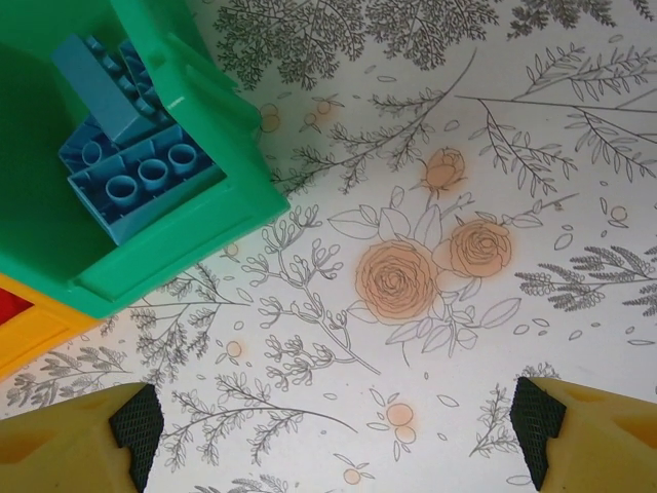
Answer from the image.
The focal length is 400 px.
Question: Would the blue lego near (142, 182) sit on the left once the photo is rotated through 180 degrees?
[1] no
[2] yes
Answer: [1]

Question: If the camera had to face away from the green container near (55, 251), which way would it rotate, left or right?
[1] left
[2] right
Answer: [2]

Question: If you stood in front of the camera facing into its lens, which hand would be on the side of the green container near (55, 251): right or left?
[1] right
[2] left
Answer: [1]

